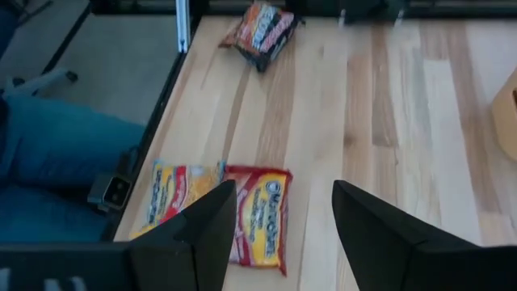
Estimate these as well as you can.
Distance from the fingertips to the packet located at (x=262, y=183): 9.9 inches.
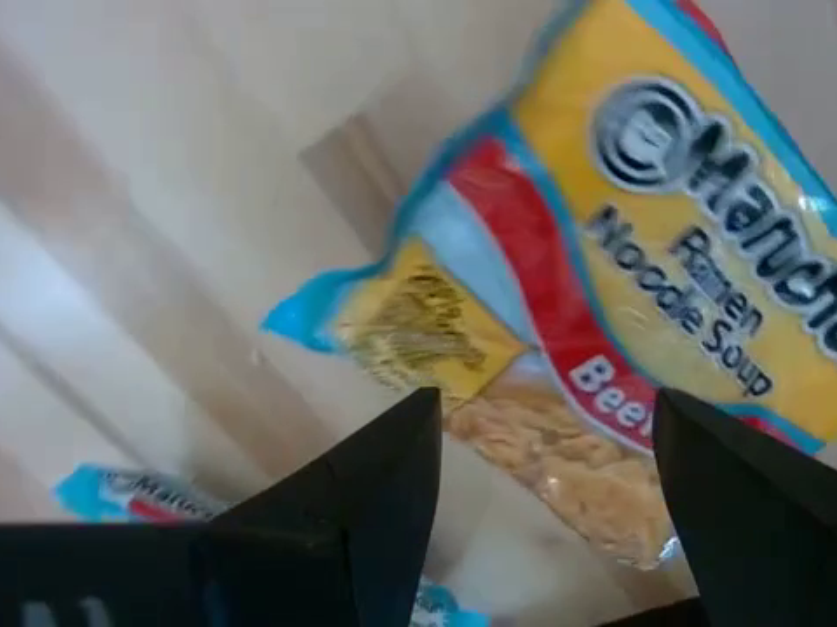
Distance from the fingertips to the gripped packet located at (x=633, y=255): 1.6 inches.
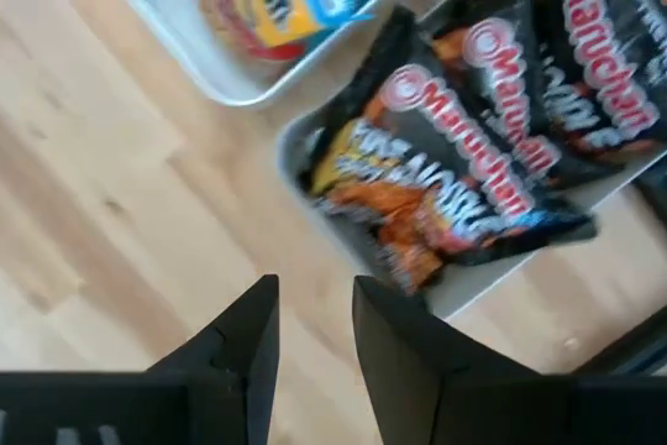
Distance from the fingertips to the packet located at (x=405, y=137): 4.7 inches.
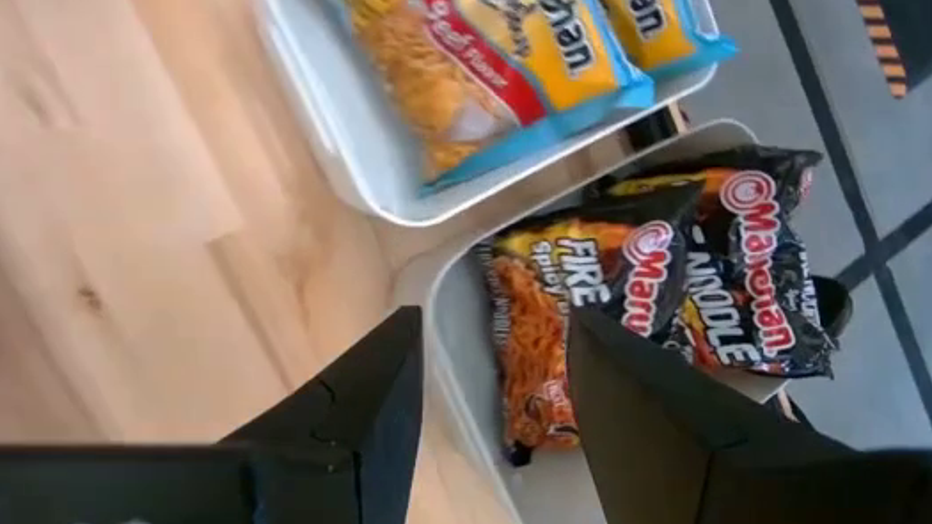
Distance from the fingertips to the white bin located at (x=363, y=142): 7.9 inches.
